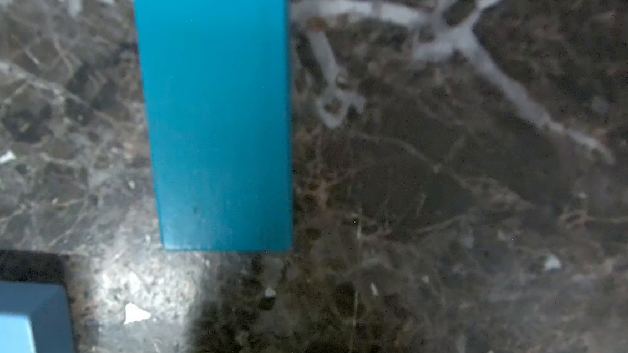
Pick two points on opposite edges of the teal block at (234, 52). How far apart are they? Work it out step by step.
True size ≈ 2.9 cm
Opposite edges: (139, 54), (288, 52)
Size in pixels = √((288 - 139)² + (54 - 52)²) = 149 px
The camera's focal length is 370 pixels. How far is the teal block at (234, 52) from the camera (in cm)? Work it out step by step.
Depth = focal length × true size / size in pixels = 370 × 2.9 / 149 = 7.2 cm
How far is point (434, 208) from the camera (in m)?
0.093
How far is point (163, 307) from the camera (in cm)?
10.4
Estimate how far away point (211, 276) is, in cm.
10.1
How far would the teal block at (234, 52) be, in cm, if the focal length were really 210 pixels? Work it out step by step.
Depth = focal length × true size / size in pixels = 210 × 2.9 / 149 = 4.1 cm
